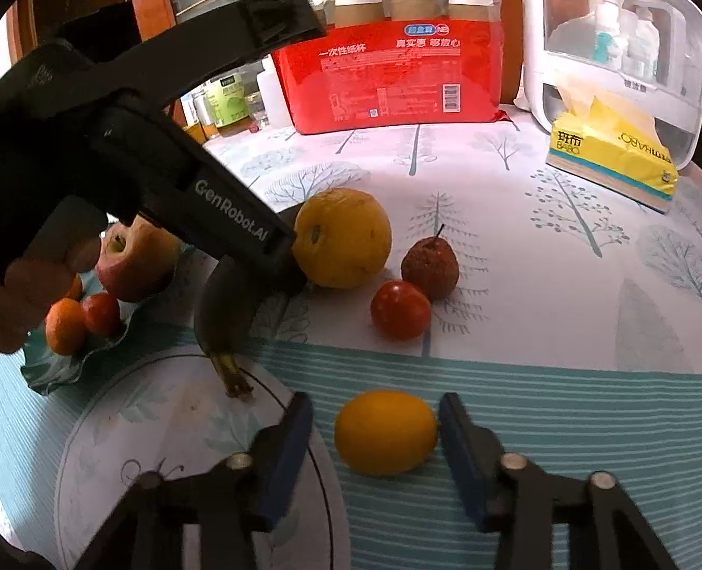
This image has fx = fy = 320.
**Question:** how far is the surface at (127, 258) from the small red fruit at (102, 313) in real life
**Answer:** 47 mm

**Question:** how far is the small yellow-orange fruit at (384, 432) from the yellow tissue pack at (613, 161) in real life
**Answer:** 299 mm

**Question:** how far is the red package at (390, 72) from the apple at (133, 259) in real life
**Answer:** 336 mm

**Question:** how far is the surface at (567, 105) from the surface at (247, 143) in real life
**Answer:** 440 mm

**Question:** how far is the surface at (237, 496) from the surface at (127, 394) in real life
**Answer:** 149 mm

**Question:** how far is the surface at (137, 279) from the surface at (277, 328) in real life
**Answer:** 107 mm

